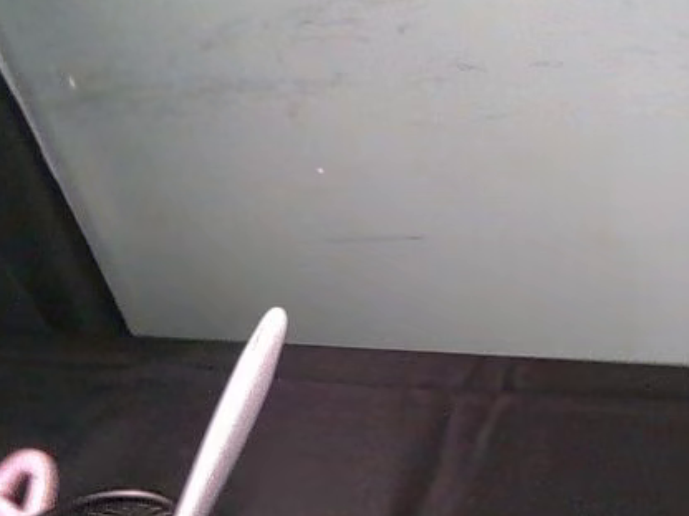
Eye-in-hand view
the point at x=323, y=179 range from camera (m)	0.789
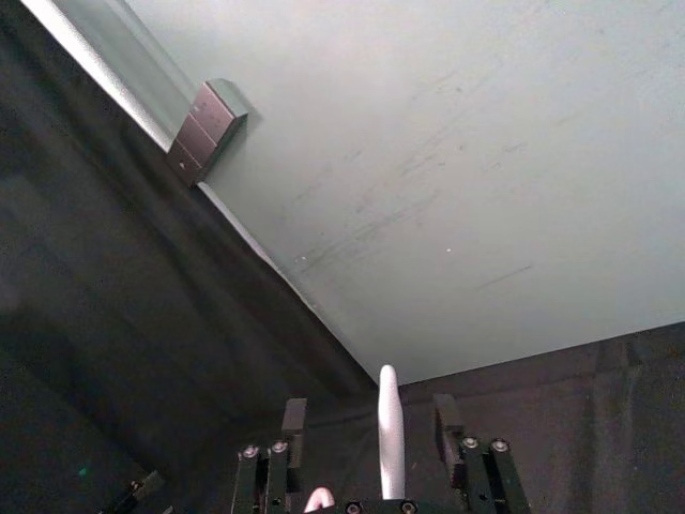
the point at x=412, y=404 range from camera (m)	0.517
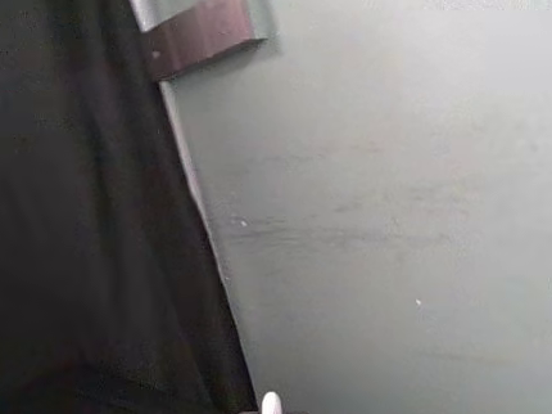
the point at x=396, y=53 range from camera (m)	0.671
